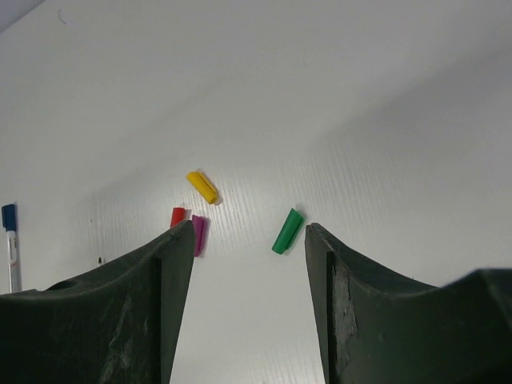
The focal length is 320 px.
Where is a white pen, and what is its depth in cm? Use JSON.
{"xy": [10, 223], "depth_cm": 44.0}
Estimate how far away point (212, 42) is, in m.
0.360
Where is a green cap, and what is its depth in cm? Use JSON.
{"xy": [294, 222], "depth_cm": 27.9}
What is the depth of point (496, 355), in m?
0.038
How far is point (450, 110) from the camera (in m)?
0.252
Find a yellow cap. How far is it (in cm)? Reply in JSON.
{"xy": [196, 178], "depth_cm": 32.7}
